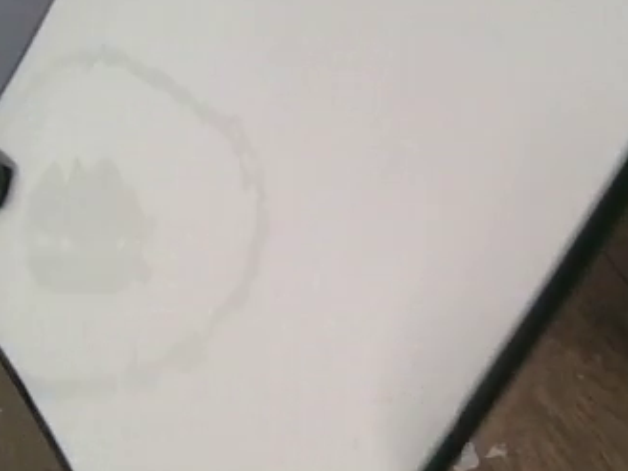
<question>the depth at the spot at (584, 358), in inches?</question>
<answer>~13.3 inches.</answer>
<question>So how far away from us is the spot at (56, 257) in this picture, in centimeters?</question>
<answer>~22.3 centimeters.</answer>
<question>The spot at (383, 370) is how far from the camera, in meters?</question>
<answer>~0.133 meters.</answer>
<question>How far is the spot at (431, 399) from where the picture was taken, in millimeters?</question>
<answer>~125 millimeters.</answer>
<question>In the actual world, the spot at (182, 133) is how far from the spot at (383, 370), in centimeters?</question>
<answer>~9.3 centimeters.</answer>
